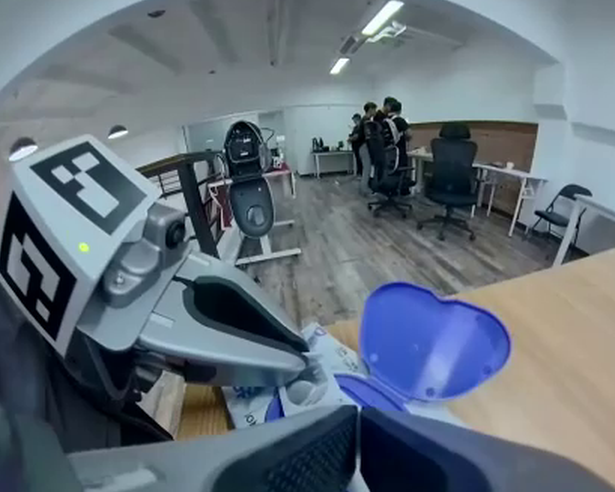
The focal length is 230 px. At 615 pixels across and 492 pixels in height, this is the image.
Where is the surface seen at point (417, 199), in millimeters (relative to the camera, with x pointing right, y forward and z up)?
(1859, 3667, 872)

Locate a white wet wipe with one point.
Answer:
[363,488]

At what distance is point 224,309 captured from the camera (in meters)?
0.168

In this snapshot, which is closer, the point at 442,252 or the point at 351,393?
the point at 351,393

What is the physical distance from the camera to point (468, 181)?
211.3cm

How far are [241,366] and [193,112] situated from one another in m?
7.244

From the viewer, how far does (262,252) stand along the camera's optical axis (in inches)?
93.04

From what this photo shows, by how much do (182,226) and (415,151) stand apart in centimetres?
498.8

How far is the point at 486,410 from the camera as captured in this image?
0.106 metres

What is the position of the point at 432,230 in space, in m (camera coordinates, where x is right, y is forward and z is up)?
(1.412, 2.370, 0.217)

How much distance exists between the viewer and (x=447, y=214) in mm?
2241

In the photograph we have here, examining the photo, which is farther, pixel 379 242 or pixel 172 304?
pixel 379 242

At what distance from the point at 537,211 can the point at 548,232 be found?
0.502 meters

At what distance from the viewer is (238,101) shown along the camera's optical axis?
219.69 inches

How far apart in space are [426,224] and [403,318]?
2.769 metres

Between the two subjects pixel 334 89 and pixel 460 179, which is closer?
pixel 460 179

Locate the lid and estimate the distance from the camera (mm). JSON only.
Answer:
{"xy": [433, 340], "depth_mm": 131}

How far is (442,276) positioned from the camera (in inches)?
60.50

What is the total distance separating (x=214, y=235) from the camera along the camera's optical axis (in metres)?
2.073
